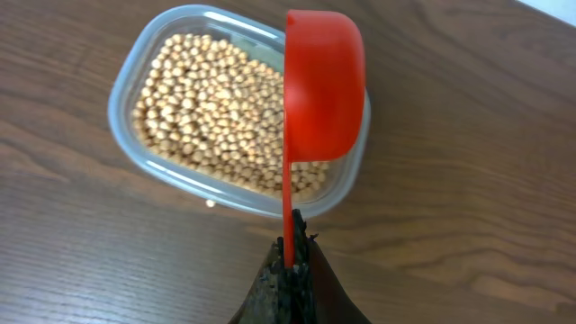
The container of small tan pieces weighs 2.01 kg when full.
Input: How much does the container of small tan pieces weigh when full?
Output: It weighs 2.01 kg when full.
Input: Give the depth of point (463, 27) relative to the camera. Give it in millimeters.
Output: About 350 millimeters.
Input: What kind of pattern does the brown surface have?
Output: Streaky wood grain
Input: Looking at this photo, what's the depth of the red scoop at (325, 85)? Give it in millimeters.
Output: About 98 millimeters.
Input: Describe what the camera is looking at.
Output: The view looks down at a brown wooden surface with a clear, rounded rectangular container holding small tan pieces that look like beans or nuts. A red scoop-like tool extends over the container, with black gripper parts at the bottom edge. A pale strip shows in the top right corner.
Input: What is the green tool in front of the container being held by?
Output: The tool is red, and a black gripper holds it.
